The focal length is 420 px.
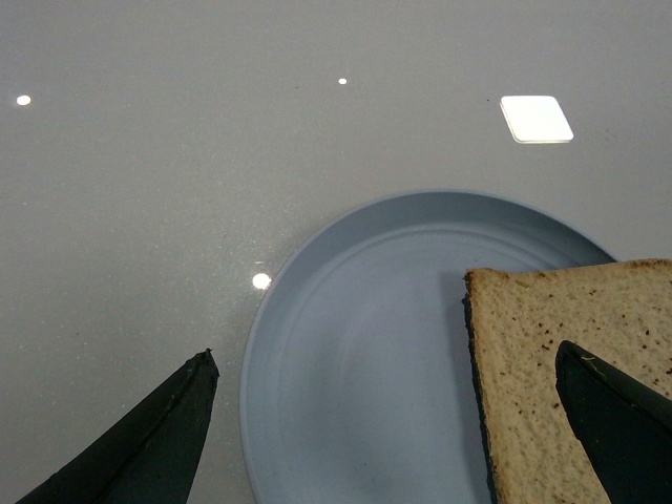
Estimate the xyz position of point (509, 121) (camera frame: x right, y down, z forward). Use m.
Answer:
(0.123, -0.097, 0.295)

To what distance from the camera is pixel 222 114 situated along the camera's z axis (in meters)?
0.281

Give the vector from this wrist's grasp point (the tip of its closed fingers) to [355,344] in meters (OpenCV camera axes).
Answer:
(0.000, 0.021, 0.102)

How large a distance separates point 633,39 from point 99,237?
1.466ft

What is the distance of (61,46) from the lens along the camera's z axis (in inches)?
12.20

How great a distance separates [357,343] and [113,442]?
14.2 centimetres

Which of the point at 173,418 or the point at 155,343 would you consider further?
the point at 155,343

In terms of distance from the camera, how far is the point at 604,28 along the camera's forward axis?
0.367 metres

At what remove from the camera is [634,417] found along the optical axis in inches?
3.00

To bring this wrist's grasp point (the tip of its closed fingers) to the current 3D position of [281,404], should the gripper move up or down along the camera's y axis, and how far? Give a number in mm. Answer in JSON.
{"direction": "down", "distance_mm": 42}

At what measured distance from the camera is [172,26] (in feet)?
1.082

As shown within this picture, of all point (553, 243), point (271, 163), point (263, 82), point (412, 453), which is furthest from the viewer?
point (263, 82)

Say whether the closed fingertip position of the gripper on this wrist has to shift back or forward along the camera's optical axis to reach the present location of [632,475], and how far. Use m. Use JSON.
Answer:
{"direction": "back", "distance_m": 0.024}

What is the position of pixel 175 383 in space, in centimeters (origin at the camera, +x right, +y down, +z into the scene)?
(-3.3, 2.6, 8.5)

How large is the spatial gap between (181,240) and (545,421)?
19.4cm

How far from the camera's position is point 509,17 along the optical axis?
0.367 metres

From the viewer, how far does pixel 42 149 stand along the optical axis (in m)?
0.258

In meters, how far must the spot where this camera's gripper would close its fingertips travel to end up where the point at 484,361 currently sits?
0.097

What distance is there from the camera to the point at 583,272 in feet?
0.629

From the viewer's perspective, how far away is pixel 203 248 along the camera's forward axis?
8.93 inches

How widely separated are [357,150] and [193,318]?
0.145m

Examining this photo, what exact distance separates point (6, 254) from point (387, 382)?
209 mm

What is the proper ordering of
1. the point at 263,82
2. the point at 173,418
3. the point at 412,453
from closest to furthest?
the point at 173,418 → the point at 412,453 → the point at 263,82

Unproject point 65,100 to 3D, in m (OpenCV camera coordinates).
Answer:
(-0.183, -0.107, 0.281)

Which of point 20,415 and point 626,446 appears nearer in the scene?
point 626,446

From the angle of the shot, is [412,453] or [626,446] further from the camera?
[412,453]

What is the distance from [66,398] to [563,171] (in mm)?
308
